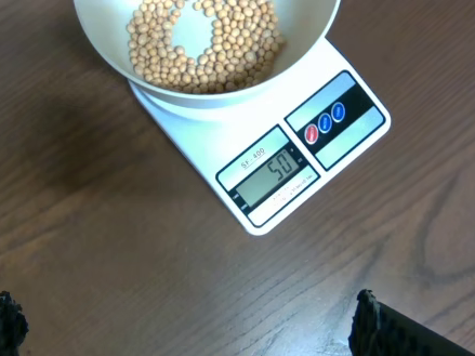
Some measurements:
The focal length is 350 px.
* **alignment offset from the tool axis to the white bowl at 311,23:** 3.2 inches to the right, 2.8 inches up.
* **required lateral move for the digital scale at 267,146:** Right.
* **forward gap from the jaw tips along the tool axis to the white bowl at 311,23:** 7.5 inches.
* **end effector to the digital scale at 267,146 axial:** 8.0 inches.
